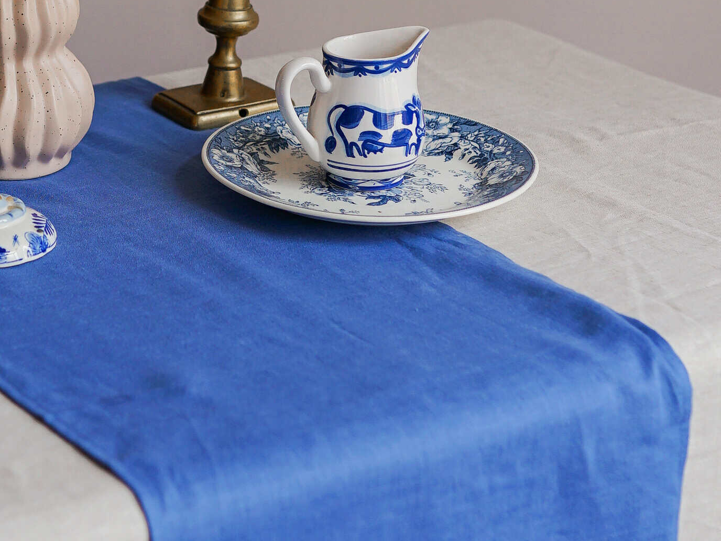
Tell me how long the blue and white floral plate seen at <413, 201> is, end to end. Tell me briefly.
0.23 metres or so.
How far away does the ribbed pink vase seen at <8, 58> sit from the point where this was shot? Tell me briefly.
Roughly 1.56 metres from the viewpoint.
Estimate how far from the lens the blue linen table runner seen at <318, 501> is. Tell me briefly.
I'd say 1.23 metres.
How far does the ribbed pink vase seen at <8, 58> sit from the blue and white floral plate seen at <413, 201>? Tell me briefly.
Straight line: 0.30 metres.
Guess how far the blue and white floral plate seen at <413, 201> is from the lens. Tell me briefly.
About 1.51 metres.
